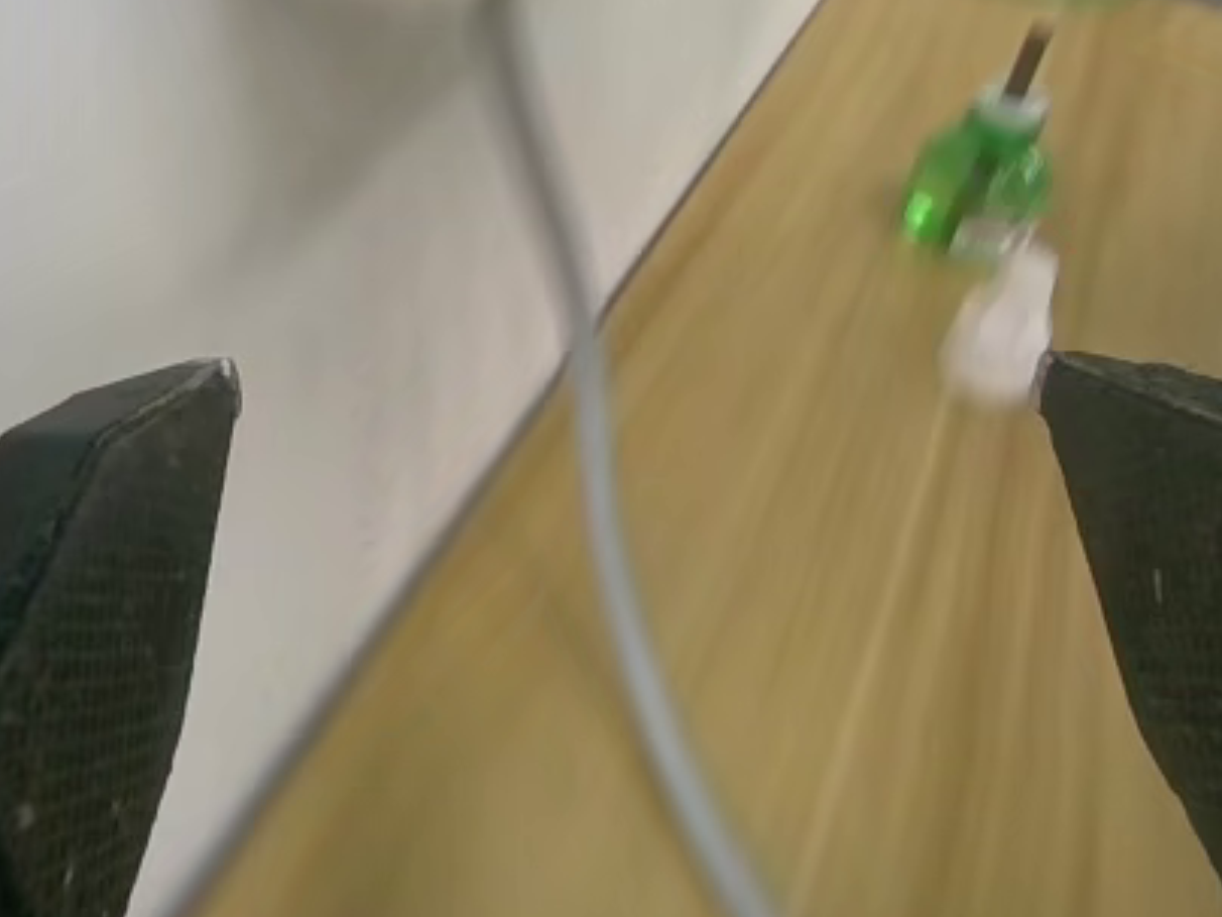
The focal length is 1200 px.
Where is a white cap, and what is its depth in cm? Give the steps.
Pixel: (999, 340)
Edge pixels: (978, 396), (1033, 242)
Apparent span = √((1033 - 978)² + (396 - 242)²) = 164 px
True span ≈ 4.5 cm
Distance = focal length × true span / apparent span = 1200 × 4.5 / 164 = 32.9 cm
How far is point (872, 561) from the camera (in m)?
0.296
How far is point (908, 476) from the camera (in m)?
0.318
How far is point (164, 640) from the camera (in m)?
0.082
